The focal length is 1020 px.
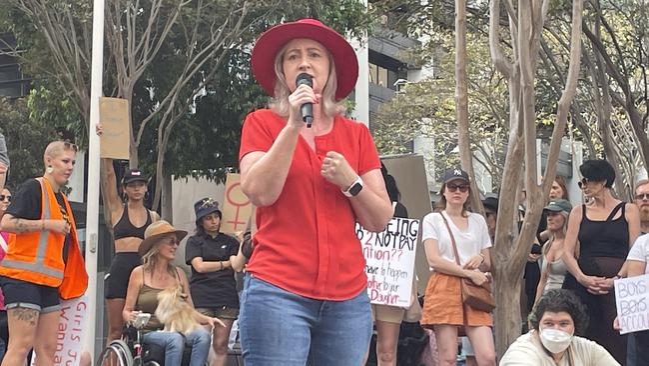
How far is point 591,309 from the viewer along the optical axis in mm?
7996

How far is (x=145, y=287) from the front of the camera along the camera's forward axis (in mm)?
8914

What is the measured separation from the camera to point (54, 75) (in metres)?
17.0

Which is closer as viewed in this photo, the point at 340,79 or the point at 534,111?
the point at 340,79

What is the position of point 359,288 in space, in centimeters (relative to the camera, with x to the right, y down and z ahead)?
(12, 37, 356)

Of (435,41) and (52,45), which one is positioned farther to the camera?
(435,41)

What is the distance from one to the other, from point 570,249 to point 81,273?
3.76m

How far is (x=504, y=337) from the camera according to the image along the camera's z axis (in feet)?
26.8

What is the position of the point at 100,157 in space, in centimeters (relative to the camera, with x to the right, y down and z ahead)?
(-220, -25, 999)

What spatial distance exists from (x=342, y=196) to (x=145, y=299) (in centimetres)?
568

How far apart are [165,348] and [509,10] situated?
417cm

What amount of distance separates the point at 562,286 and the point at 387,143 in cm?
2281

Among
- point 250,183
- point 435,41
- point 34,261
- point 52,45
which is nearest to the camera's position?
point 250,183

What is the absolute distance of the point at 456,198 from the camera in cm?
814

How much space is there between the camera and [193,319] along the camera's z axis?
8.91 meters

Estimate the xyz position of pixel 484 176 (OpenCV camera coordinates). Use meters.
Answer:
(6.30, -0.26, 40.00)

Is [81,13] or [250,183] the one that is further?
[81,13]

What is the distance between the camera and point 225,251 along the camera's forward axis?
9.64m

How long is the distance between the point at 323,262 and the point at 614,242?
501 cm

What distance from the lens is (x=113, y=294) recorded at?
356 inches

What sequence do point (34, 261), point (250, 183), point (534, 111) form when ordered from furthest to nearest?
point (534, 111) → point (34, 261) → point (250, 183)

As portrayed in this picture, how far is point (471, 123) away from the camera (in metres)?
30.9

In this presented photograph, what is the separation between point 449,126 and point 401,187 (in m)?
20.1
